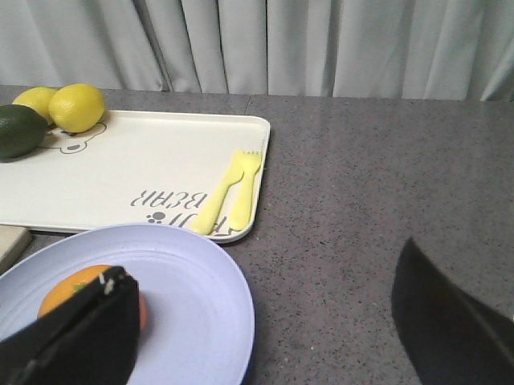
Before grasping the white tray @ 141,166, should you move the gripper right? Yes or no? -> No
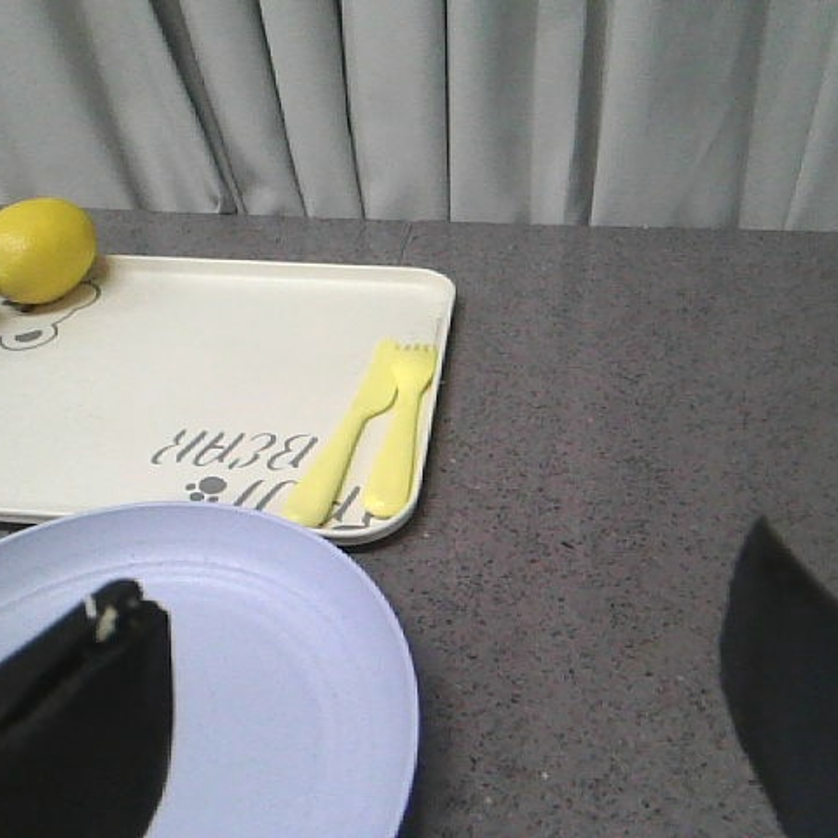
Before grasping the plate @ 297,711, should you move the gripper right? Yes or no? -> No
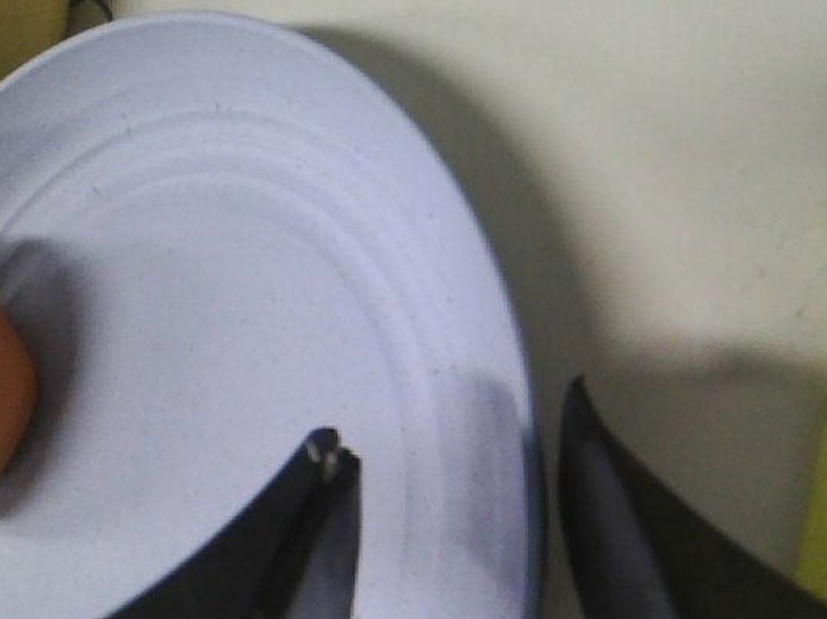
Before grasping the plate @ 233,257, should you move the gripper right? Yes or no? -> No
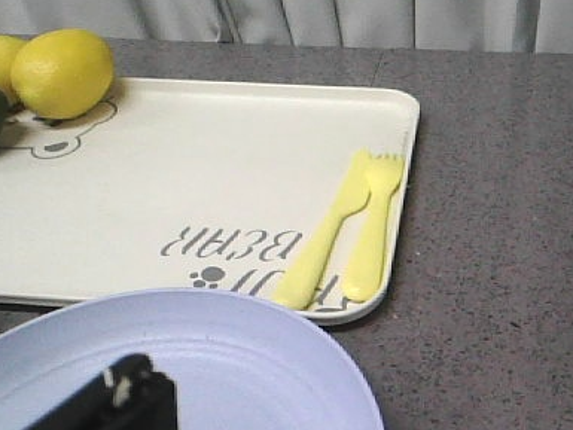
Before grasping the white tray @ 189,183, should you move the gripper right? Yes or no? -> No
